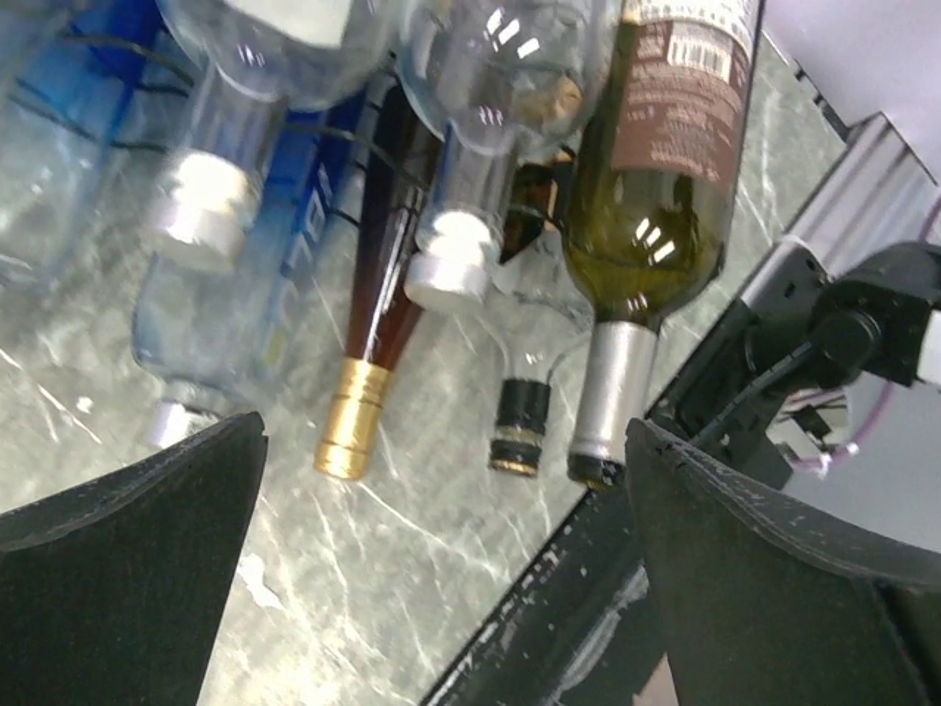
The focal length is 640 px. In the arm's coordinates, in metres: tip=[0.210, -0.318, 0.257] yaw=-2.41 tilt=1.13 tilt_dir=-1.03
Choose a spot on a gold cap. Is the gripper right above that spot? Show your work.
Gold cap: at (353, 419)
Going straight down, the gripper lands at: (311, 463)
Gap right in the image ≈ 0.019 m
Gap up in the image ≈ 0.022 m
Image right, in the arm's axes = (cos(yaw), sin(yaw)) = (cos(-2.41), sin(-2.41)) = (-0.744, -0.668)
Image up, in the arm's axes = (-sin(yaw), cos(yaw)) = (0.668, -0.744)
Move = gap right · image right + gap up · image up = 0.019 · (-0.744, -0.668) + 0.022 · (0.668, -0.744) = (0.001, -0.029) m
Goal = tip + move = (0.210, -0.318) + (0.001, -0.029) = (0.211, -0.347) m
Length of the move = √(0.001² + (-0.029)²) = 0.029 m
Lined up (within 0.02 m)? 0.029 ≥ 0.02, so no
